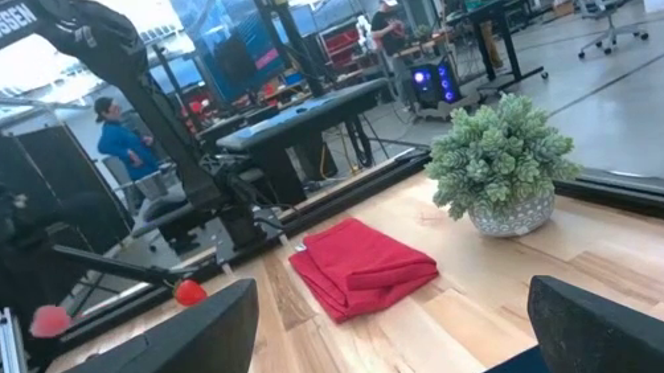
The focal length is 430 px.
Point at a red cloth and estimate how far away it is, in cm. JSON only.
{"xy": [388, 265], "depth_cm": 47.0}
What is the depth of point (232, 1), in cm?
106.4
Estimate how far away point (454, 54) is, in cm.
424.0
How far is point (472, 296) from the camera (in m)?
0.41
